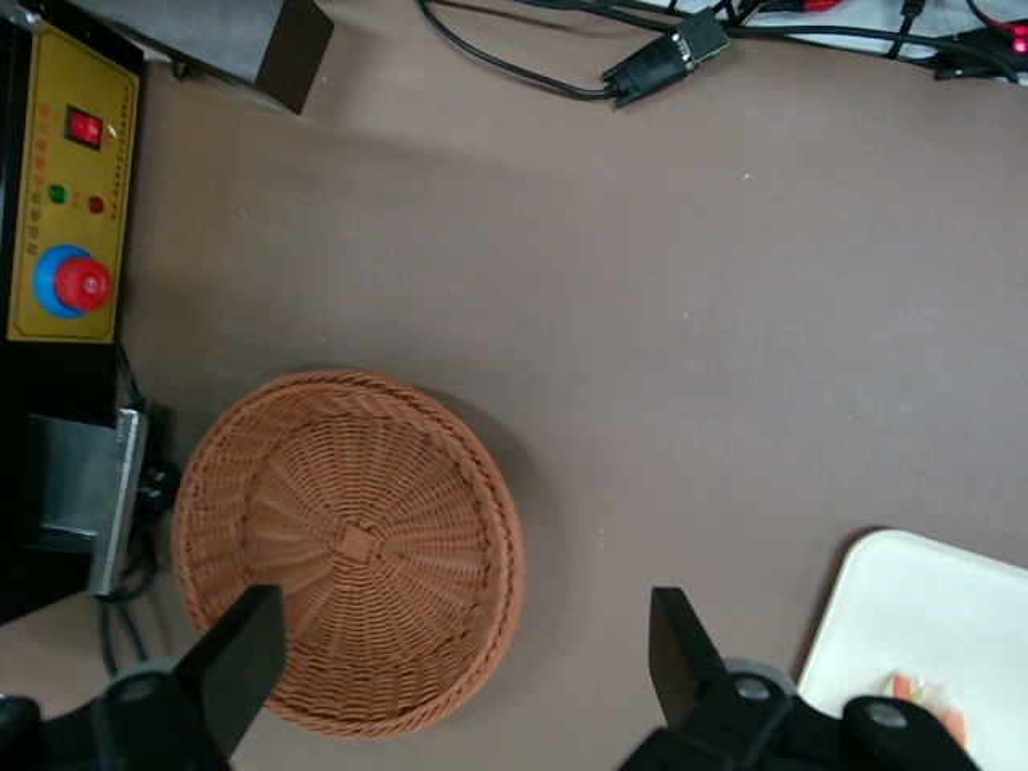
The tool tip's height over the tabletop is 34.3 cm.
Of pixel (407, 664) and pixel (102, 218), pixel (102, 218) is higher.
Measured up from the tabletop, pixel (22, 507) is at 8.3 cm.
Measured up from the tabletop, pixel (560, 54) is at 0.0 cm.
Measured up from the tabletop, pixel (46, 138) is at 9.8 cm.
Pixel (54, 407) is 6.5 cm above the tabletop.
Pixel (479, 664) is 5.6 cm above the tabletop.
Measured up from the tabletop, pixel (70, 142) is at 7.9 cm.
